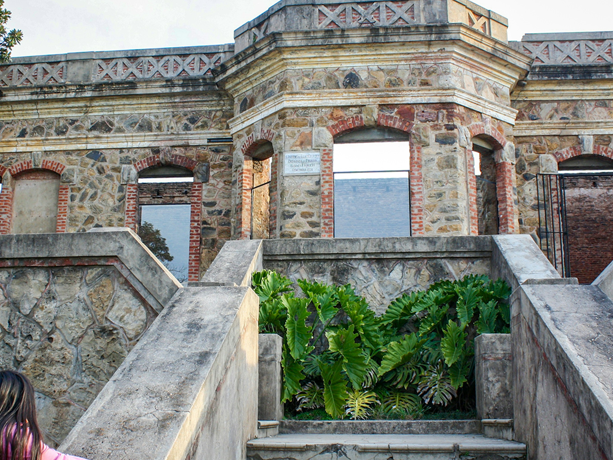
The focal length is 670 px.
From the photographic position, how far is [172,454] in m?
3.13

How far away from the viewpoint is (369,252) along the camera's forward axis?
7328 mm

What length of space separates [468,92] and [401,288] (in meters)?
6.00

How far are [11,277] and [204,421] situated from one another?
8.72 feet

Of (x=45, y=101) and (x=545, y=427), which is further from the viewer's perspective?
(x=45, y=101)

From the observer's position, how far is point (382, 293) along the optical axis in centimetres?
725

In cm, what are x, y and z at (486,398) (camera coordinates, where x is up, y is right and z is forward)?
(-125, 133, 509)

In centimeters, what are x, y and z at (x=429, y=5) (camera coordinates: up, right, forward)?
(392, 214, 1194)

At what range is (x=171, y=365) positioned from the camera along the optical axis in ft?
12.7

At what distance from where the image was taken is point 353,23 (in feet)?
39.4

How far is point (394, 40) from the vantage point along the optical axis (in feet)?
38.5

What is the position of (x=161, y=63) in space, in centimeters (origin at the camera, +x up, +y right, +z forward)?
(350, -306, 1395)

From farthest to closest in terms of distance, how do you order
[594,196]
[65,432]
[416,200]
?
[594,196]
[416,200]
[65,432]

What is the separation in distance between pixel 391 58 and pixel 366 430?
810 centimetres

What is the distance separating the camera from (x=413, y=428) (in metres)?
5.37

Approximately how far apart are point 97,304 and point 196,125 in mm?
9053

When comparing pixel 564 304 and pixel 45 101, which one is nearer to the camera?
pixel 564 304

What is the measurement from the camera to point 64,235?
527cm

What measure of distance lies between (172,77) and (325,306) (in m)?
8.95

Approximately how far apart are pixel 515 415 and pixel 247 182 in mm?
8780

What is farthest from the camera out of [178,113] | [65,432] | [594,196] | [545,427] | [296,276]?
[594,196]

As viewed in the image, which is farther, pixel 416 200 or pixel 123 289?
pixel 416 200

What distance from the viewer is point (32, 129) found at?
555 inches
